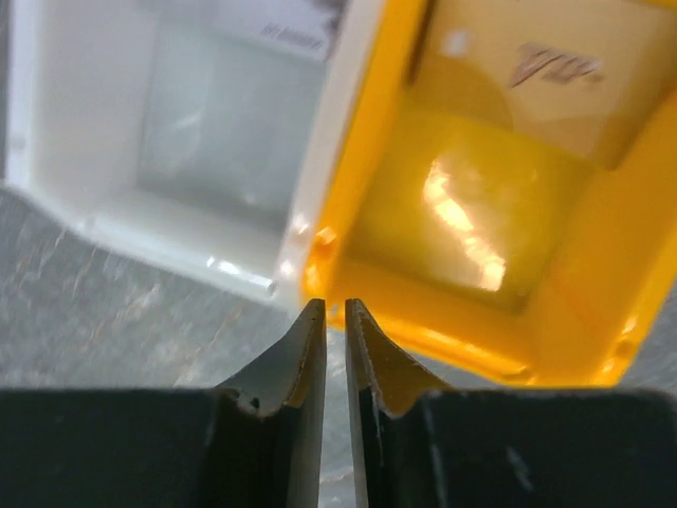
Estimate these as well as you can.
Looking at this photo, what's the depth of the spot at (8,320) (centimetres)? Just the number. 30.0
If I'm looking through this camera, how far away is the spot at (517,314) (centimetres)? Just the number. 23.8
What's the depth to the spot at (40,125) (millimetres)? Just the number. 168
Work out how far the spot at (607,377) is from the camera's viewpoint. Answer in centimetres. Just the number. 16.1
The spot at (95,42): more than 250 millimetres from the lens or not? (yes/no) No
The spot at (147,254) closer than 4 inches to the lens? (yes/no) No
